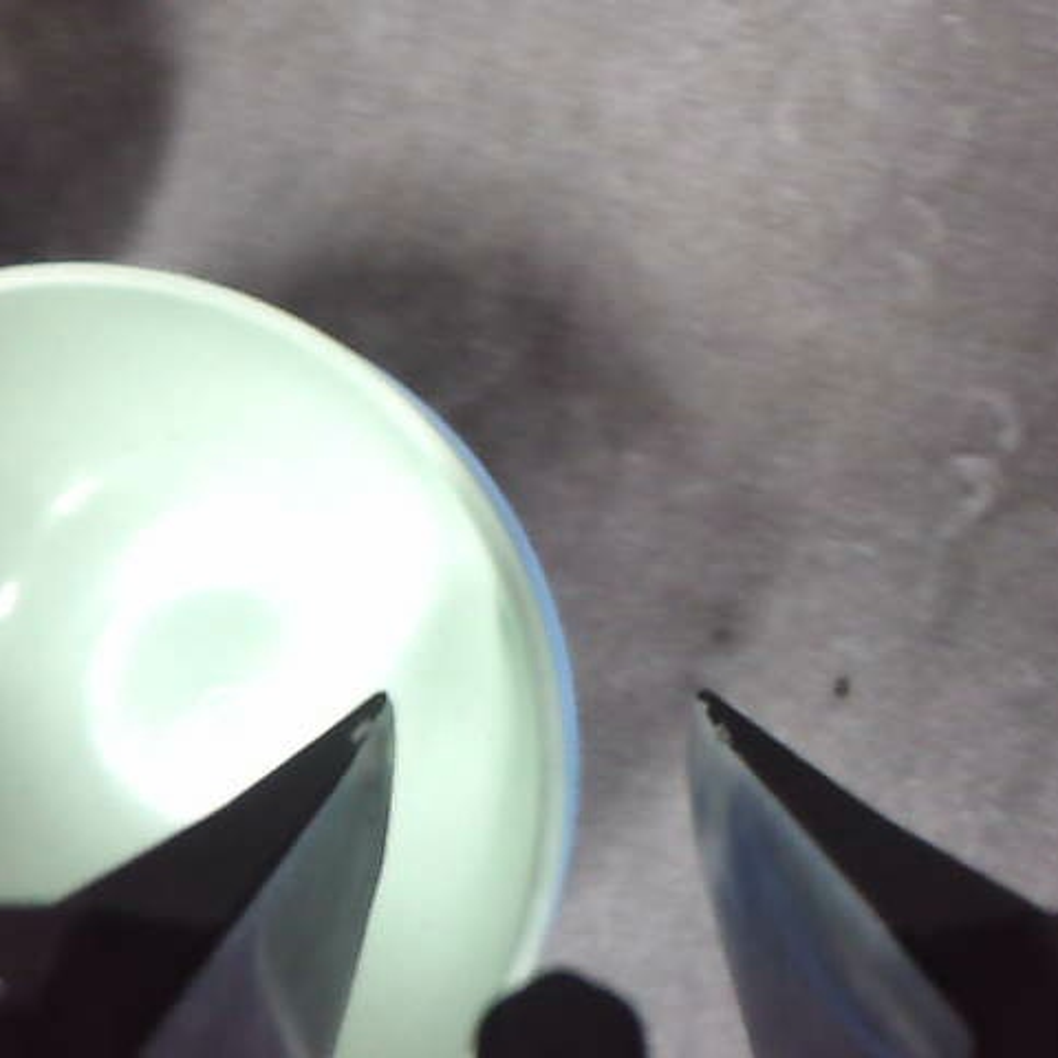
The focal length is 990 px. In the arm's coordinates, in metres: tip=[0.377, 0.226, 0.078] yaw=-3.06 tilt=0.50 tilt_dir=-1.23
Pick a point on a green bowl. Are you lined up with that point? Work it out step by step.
Green bowl: at (146, 530)
Going straight down, the gripper lands at: (551, 712)
Offset right in the picture: about -0.083 m
Offset up in the picture: about 0.030 m
Picture right, in the arm's axes = (cos(yaw), sin(yaw)) = (cos(-3.06), sin(-3.06)) = (-0.997, -0.082)
Picture up, in the arm's axes = (-sin(yaw), cos(yaw)) = (0.082, -0.997)
Move = offset right * picture right + offset up * picture up = -0.083 * (-0.997, -0.082) + 0.030 * (0.082, -0.997) = (0.085, -0.023) m
Goal = tip + move = (0.377, 0.226) + (0.085, -0.023) = (0.462, 0.203) m
Distance to move = sqrt(0.085^2 + (-0.023)^2) = 0.088 m
Lined up (within 0.02 m)? 0.088 >= 0.02, so no
